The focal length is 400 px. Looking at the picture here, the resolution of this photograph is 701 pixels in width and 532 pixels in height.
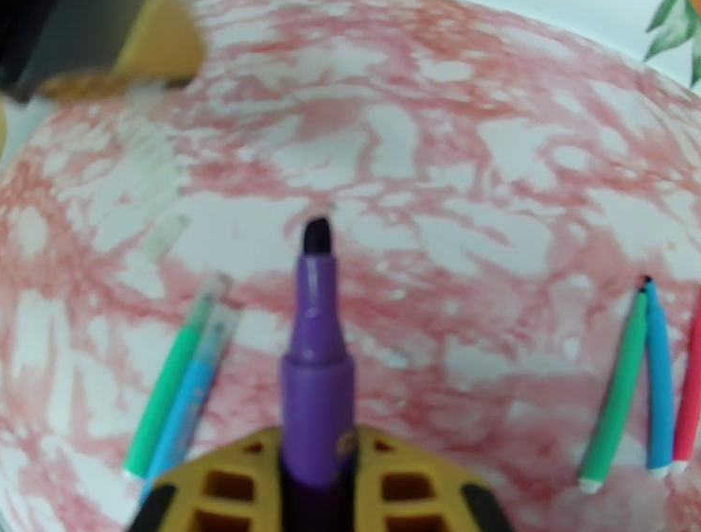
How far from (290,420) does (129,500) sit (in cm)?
18.9

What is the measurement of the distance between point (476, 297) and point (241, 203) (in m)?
0.164

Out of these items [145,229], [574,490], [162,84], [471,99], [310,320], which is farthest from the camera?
[471,99]

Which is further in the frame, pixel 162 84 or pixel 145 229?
pixel 145 229

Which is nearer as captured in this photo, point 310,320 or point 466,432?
point 310,320

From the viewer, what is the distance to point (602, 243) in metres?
0.213

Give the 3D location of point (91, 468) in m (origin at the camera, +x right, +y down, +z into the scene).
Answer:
(-0.159, 0.129, 0.179)

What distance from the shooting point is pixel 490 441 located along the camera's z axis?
0.172m

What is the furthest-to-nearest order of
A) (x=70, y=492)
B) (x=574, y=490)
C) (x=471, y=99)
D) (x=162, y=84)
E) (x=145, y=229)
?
(x=471, y=99)
(x=145, y=229)
(x=70, y=492)
(x=574, y=490)
(x=162, y=84)

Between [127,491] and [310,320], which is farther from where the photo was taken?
[127,491]

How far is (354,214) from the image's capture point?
0.806ft

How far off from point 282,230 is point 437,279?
100 millimetres

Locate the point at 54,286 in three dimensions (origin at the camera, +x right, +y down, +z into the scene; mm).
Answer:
(-238, 19, 250)

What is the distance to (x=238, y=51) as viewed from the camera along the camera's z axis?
0.369 m

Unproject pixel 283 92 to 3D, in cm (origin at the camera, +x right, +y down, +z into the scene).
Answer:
(-5.7, -15.1, 31.7)

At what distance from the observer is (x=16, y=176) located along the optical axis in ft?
1.126

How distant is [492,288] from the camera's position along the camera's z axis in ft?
0.691

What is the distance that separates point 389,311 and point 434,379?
45 millimetres

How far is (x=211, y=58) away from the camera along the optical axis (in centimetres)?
37.3

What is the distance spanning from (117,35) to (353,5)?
0.395m

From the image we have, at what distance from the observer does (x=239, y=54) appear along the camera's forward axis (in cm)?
36.6

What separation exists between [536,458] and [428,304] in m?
0.105

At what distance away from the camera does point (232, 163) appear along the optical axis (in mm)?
282
